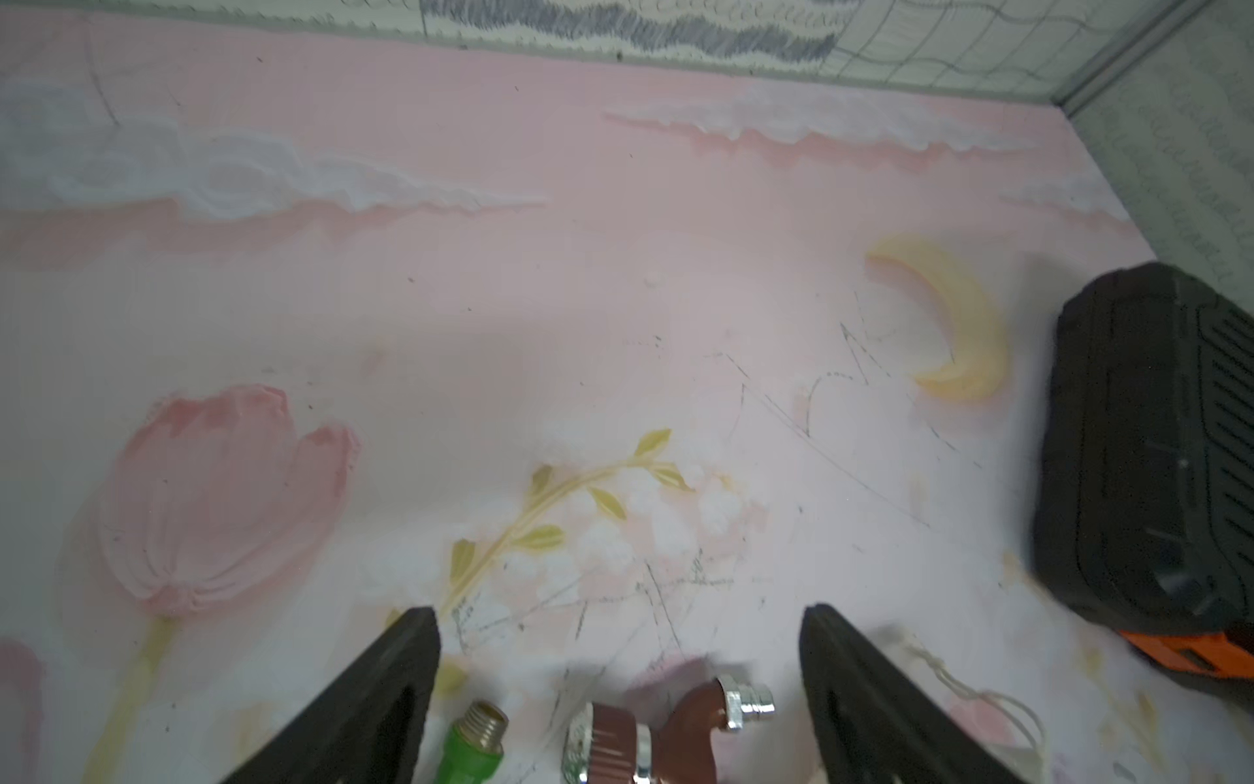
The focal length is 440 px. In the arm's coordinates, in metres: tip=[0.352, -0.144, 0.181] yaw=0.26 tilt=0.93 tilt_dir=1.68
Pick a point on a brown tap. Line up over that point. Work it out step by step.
Brown tap: pixel (616, 752)
Where the gripper would land: (562, 617)
Gap right in the image: about 0.025 m
Gap up in the image: about -0.052 m
Image right, in the arm's axes = (cos(yaw), sin(yaw)) = (cos(0.26), sin(0.26)) = (0.966, 0.257)
Image up, in the arm's axes = (-sin(yaw), cos(yaw)) = (-0.257, 0.966)
Move = gap right * image right + gap up * image up = 0.025 * (0.966, 0.257) + (-0.052) * (-0.257, 0.966) = (0.038, -0.044) m
Target = tip + move = (0.352, -0.144) + (0.038, -0.044) = (0.390, -0.188) m
Distance to move = sqrt(0.038^2 + (-0.044)^2) = 0.058 m
Already lined up (within 0.02 m)? 0.058 >= 0.02, so no
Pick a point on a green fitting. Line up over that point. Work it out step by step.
Green fitting: pixel (472, 744)
Where the gripper would land: (562, 617)
Gap right in the image: about -0.039 m
Gap up in the image: about -0.050 m
Image right, in the arm's axes = (cos(yaw), sin(yaw)) = (cos(0.26), sin(0.26)) = (0.966, 0.257)
Image up, in the arm's axes = (-sin(yaw), cos(yaw)) = (-0.257, 0.966)
Move = gap right * image right + gap up * image up = -0.039 * (0.966, 0.257) + (-0.050) * (-0.257, 0.966) = (-0.025, -0.058) m
Target = tip + move = (0.352, -0.144) + (-0.025, -0.058) = (0.327, -0.202) m
Distance to move = sqrt((-0.025)^2 + (-0.058)^2) = 0.063 m
Already lined up (within 0.02 m)? 0.063 >= 0.02, so no
